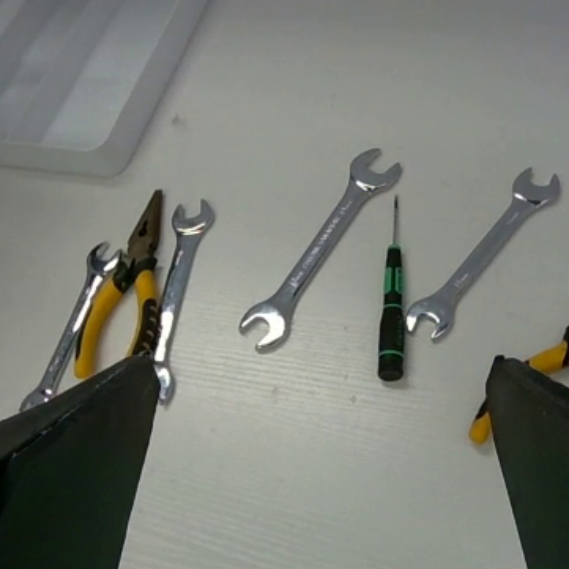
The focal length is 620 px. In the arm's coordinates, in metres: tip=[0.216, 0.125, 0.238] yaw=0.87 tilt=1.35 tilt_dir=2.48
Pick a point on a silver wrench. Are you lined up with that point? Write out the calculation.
Silver wrench: at (276, 311)
Where the gripper would land, going straight down: (402, 515)
Gap right in the image ~ -0.078 m
Gap up in the image ~ 0.137 m
Image right, in the arm's axes = (cos(yaw), sin(yaw)) = (cos(0.87), sin(0.87)) = (0.645, 0.764)
Image up, in the arm's axes = (-sin(yaw), cos(yaw)) = (-0.764, 0.645)
Move = gap right * image right + gap up * image up = -0.078 * (0.645, 0.764) + 0.137 * (-0.764, 0.645) = (-0.155, 0.029) m
New position = tip + move = (0.216, 0.125) + (-0.155, 0.029) = (0.061, 0.154) m
Length of the move = sqrt((-0.155)**2 + 0.029**2) = 0.158 m
Lined up (within 0.02 m)? 0.158 >= 0.02, so no
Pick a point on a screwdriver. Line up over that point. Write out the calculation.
Screwdriver: at (391, 325)
Where the gripper would land, going straight down: (402, 515)
Gap right in the image ~ 0.001 m
Gap up in the image ~ 0.115 m
Image right, in the arm's axes = (cos(yaw), sin(yaw)) = (cos(0.87), sin(0.87)) = (0.645, 0.764)
Image up, in the arm's axes = (-sin(yaw), cos(yaw)) = (-0.764, 0.645)
Move = gap right * image right + gap up * image up = 0.001 * (0.645, 0.764) + 0.115 * (-0.764, 0.645) = (-0.087, 0.075) m
New position = tip + move = (0.216, 0.125) + (-0.087, 0.075) = (0.129, 0.200) m
Length of the move = sqrt((-0.087)**2 + 0.075**2) = 0.115 m
Already lined up (within 0.02 m)? 0.115 >= 0.02, so no
